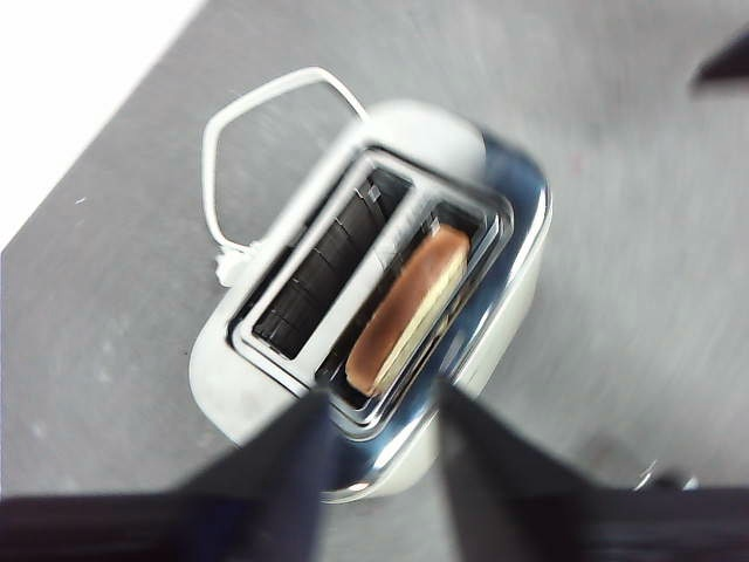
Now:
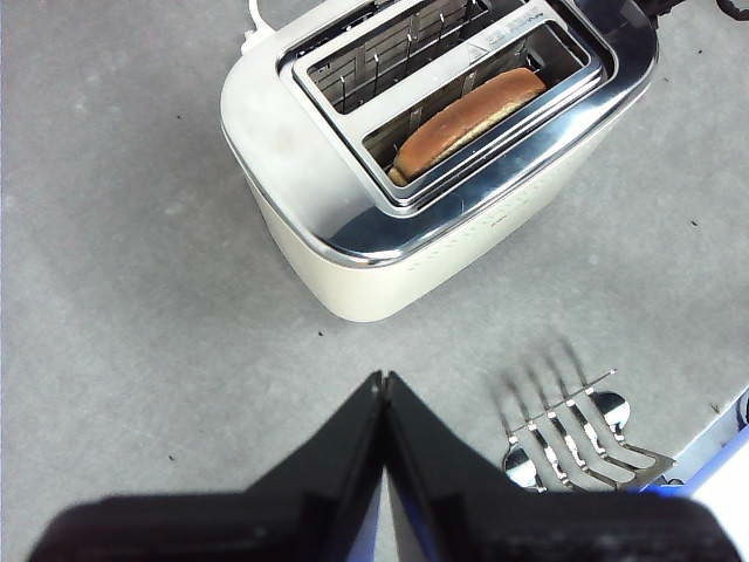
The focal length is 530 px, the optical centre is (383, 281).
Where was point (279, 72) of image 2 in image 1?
[230, 341]
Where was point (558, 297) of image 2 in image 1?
[579, 391]
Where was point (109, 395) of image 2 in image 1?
out of view
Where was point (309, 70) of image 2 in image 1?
[255, 327]
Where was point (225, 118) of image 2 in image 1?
[197, 399]
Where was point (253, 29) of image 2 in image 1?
[221, 254]
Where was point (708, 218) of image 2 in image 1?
[693, 255]
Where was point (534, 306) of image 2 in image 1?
[558, 408]
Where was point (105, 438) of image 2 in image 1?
out of view
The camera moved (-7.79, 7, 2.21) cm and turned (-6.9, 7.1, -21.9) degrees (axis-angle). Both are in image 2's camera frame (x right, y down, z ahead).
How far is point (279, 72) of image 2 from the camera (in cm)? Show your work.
Same point in image 1: (230, 341)
Lens distortion: small
Corrected for the turn = (230, 341) rotated by (6.9, -7.1, 21.9) degrees = (157, 203)
Parallax in y = 203 - 72 = 131 px
Pixels from centre = 203 - 281 = -78 px
Depth = (focal length * move down - pixels from centre * move ahead) / parallax = (530 * 7 - (-78) * 2.21) / 131 = (3710 - (-172.38)) / 131 = 3882.38 / 131 = 29.6 cm
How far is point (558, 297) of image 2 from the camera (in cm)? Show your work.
Same point in image 1: (579, 391)
Lens distortion: small
Corrected for the turn = (579, 391) rotated by (6.9, -7.1, 21.9) degrees = (465, 374)
Parallax in x = 465 - 558 = -93 px
Pixels from centre = 465 - 383 = 82 px
Depth = (focal length * move right - pixels from centre * move ahead) / parallax = (530 * (-7.79) - 82 * 2.21) / (-93) = (-4128.7 - 181.22) / (-93) = -4309.92 / (-93) = 46.3 cm
